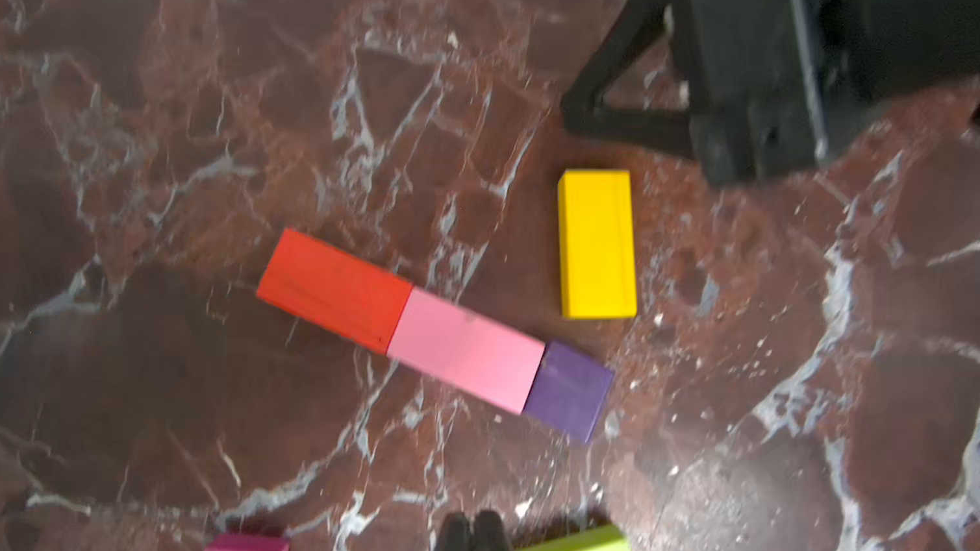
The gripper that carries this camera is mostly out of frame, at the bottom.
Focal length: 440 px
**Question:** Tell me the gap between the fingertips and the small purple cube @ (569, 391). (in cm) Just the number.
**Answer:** 9.4

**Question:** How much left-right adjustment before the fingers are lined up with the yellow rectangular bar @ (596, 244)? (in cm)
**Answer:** 5.3 to the right

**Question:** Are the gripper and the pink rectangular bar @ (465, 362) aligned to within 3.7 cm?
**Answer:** yes

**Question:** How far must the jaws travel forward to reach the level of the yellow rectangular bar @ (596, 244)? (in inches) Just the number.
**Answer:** 4.5

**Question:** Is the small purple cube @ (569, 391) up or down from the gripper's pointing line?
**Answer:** down

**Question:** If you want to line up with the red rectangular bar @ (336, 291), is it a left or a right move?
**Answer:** left

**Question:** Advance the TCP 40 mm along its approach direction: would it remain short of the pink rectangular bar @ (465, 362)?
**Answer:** yes

